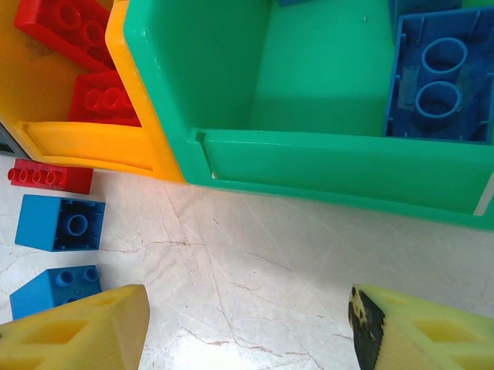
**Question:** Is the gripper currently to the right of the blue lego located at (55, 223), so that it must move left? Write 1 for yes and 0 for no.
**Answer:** 1

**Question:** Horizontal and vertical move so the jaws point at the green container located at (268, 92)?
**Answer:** Right 1.1 cm; up 4.7 cm.

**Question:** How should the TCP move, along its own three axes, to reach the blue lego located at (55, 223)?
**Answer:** Left 10.9 cm; down 2.3 cm; forward 7.7 cm.

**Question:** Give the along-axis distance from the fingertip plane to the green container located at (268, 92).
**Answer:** About 9.3 cm.

